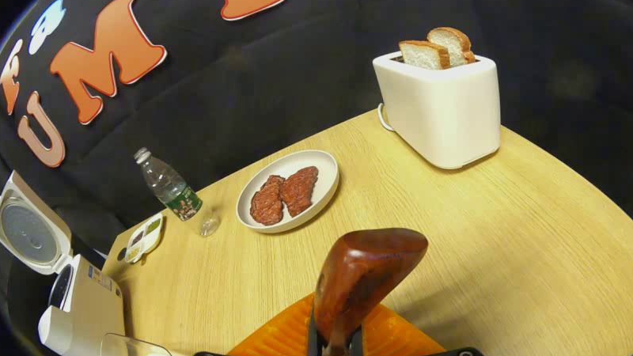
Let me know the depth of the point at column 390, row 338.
8.7 centimetres
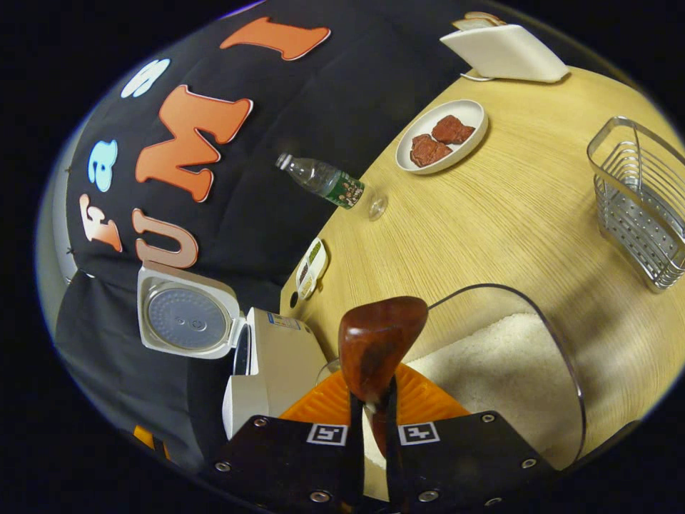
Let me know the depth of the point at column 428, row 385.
9.9 centimetres
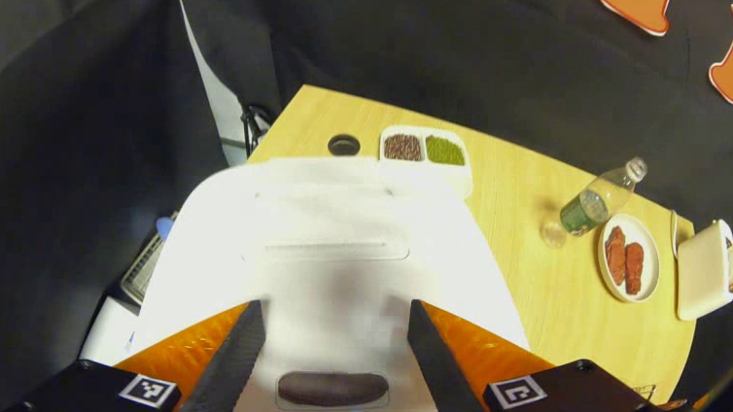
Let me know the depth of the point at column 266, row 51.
74.0 centimetres
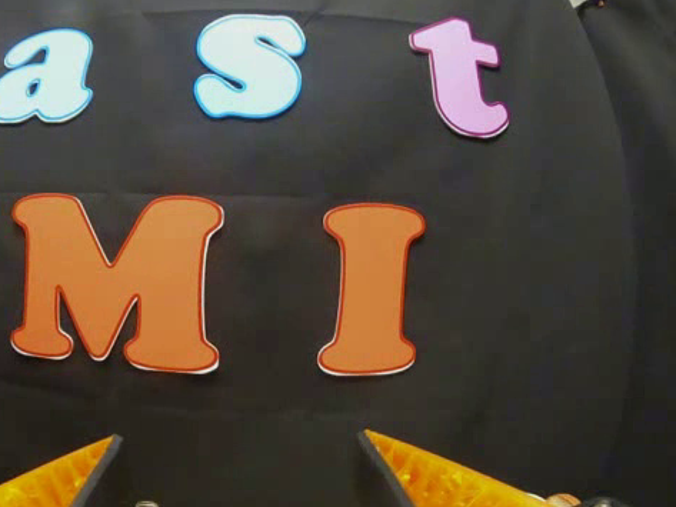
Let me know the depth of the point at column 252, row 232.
68.4 centimetres
